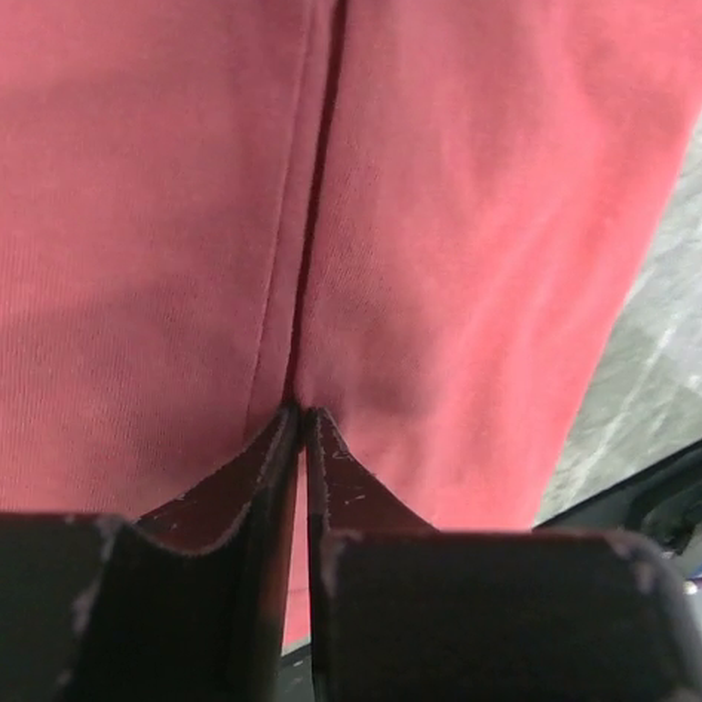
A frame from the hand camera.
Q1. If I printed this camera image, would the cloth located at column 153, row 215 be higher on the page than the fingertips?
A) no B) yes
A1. B) yes

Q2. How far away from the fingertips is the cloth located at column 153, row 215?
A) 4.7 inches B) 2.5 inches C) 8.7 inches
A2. B) 2.5 inches

